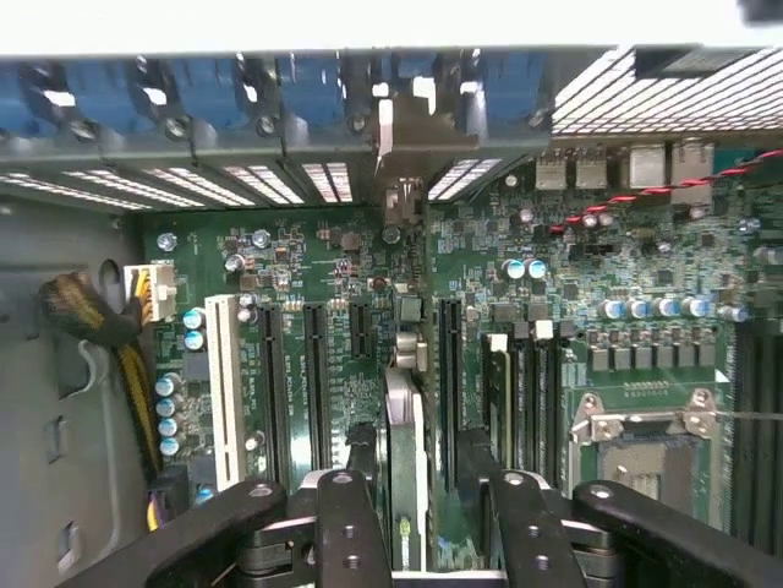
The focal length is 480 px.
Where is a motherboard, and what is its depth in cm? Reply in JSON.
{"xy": [578, 300], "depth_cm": 22.6}
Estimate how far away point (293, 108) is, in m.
0.100
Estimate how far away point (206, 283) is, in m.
0.218
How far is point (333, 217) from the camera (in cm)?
21.8
